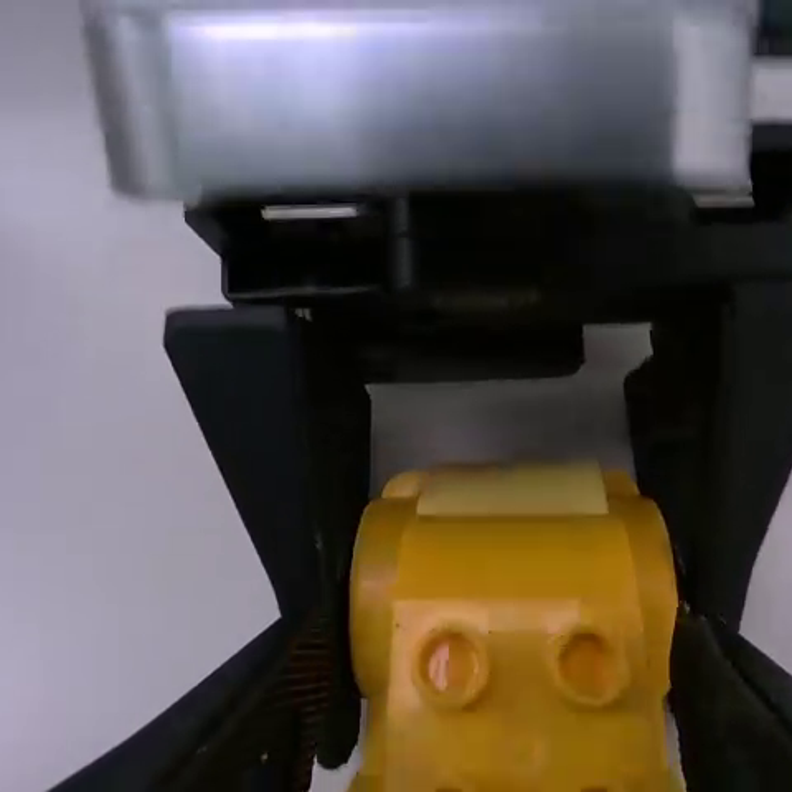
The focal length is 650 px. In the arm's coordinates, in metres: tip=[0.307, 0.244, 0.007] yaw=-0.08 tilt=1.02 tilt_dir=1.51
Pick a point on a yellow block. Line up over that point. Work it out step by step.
Yellow block: at (512, 614)
Going straight down, the gripper lands at: (495, 640)
Gap right in the picture: about 0.002 m
Gap up in the picture: about 0.002 m
Picture right, in the arm's axes = (cos(yaw), sin(yaw)) = (cos(-0.08), sin(-0.08)) = (0.997, -0.080)
Picture up, in the arm's axes = (-sin(yaw), cos(yaw)) = (0.080, 0.997)
Move = gap right * picture right + gap up * picture up = 0.002 * (0.997, -0.080) + 0.002 * (0.080, 0.997) = (0.002, 0.002) m
Target = tip + move = (0.307, 0.244) + (0.002, 0.002) = (0.309, 0.246) m
Length of the move = sqrt(0.002^2 + 0.002^2) = 0.003 m
Lined up before the move (within 0.02 m)? 0.003 < 0.02, so yes
